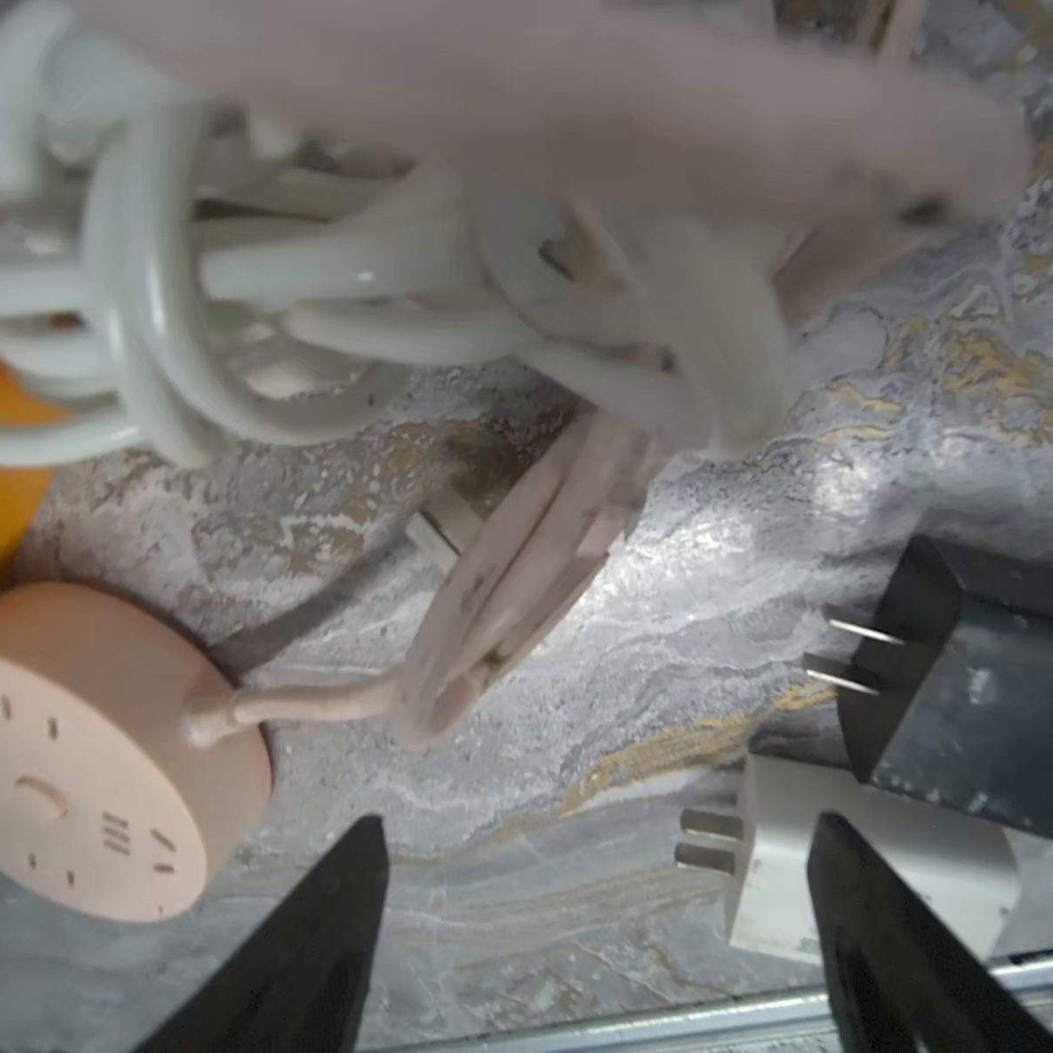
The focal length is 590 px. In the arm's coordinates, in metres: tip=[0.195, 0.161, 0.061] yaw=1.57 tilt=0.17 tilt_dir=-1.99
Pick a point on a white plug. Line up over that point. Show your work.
White plug: pixel (781, 867)
Going straight down, the gripper lands at: (646, 636)
Error right in the image: about 0.036 m
Error up in the image: about -0.040 m
Image right, in the arm's axes = (cos(yaw), sin(yaw)) = (cos(1.57), sin(1.57)) = (0.001, 1.000)
Image up, in the arm's axes = (-sin(yaw), cos(yaw)) = (-1.000, 0.001)
Move = error right * image right + error up * image up = 0.036 * (0.001, 1.000) + (-0.040) * (-1.000, 0.001) = (0.040, 0.036) m
Goal = tip + move = (0.195, 0.161) + (0.040, 0.036) = (0.235, 0.197) m
Distance to move = sqrt(0.040^2 + 0.036^2) = 0.054 m
Lined up already (within 0.02 m)? 0.054 >= 0.02, so no
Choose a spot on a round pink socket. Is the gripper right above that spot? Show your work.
Round pink socket: pixel (51, 757)
Going straight down, the gripper lands at: (646, 636)
Error right in the image: about -0.159 m
Error up in the image: about -0.035 m
Image right, in the arm's axes = (cos(yaw), sin(yaw)) = (cos(1.57), sin(1.57)) = (0.001, 1.000)
Image up, in the arm's axes = (-sin(yaw), cos(yaw)) = (-1.000, 0.001)
Move = error right * image right + error up * image up = -0.159 * (0.001, 1.000) + (-0.035) * (-1.000, 0.001) = (0.035, -0.159) m
Goal = tip + move = (0.195, 0.161) + (0.035, -0.159) = (0.230, 0.002) m
Distance to move = sqrt(0.035^2 + (-0.159)^2) = 0.163 m
Lined up (within 0.02 m)? 0.163 >= 0.02, so no
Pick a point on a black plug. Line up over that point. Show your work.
Black plug: pixel (1035, 712)
Going straight down, the gripper lands at: (646, 636)
Error right in the image: about 0.076 m
Error up in the image: about 0.010 m (measured parallel to the ground, though from here the point appears below the landing spot)
Image right, in the arm's axes = (cos(yaw), sin(yaw)) = (cos(1.57), sin(1.57)) = (0.001, 1.000)
Image up, in the arm's axes = (-sin(yaw), cos(yaw)) = (-1.000, 0.001)
Move = error right * image right + error up * image up = 0.076 * (0.001, 1.000) + 0.010 * (-1.000, 0.001) = (-0.010, 0.076) m
Goal = tip + move = (0.195, 0.161) + (-0.010, 0.076) = (0.185, 0.237) m
Distance to move = sqrt((-0.010)^2 + 0.076^2) = 0.077 m
Lined up already (within 0.02 m)? 0.077 >= 0.02, so no
